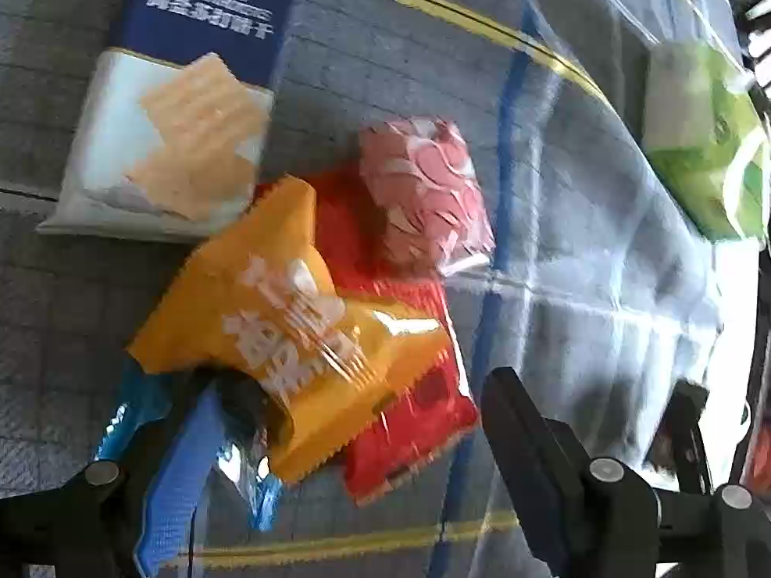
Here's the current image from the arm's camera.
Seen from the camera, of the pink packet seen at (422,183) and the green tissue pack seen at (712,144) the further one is the green tissue pack.
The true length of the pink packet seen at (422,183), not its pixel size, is 5 centimetres.
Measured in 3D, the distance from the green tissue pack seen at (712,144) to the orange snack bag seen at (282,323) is 27 centimetres.
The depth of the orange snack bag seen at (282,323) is 11 centimetres.
